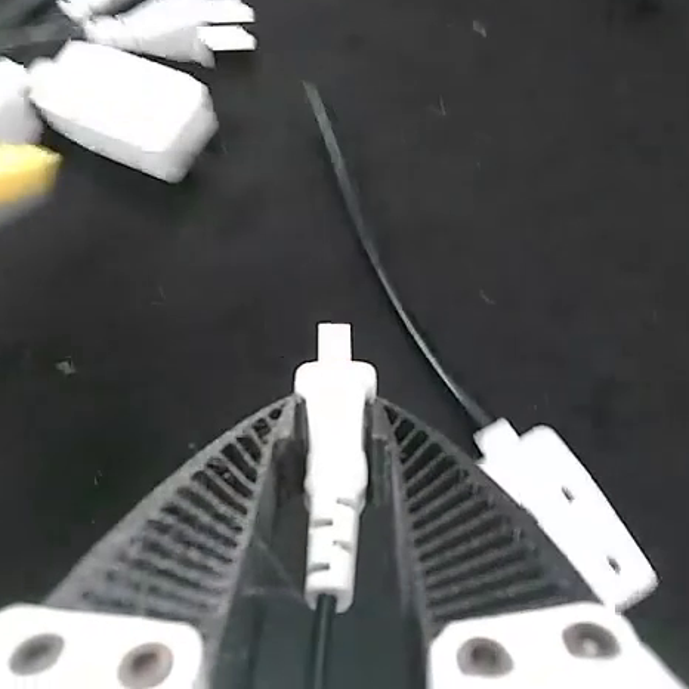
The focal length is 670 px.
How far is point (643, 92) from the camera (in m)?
0.243
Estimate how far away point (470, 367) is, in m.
0.212
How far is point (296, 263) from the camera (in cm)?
21.9
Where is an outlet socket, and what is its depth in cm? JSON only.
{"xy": [568, 513], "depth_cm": 18.9}
